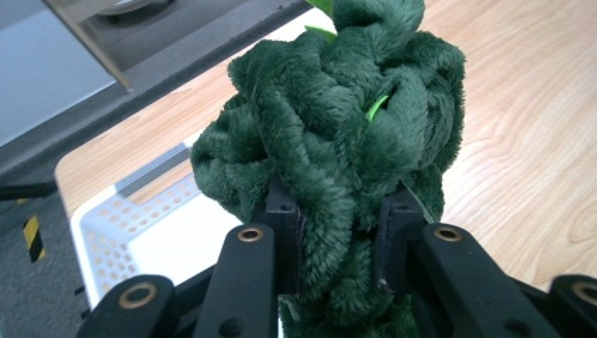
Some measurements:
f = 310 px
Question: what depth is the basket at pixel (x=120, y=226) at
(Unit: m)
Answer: 0.320

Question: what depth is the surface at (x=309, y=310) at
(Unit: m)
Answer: 0.082

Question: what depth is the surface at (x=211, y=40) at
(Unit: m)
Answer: 1.416

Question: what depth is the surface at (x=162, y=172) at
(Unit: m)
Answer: 0.308

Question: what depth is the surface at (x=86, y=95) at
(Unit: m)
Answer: 1.265

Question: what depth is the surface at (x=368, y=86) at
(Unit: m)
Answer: 0.074

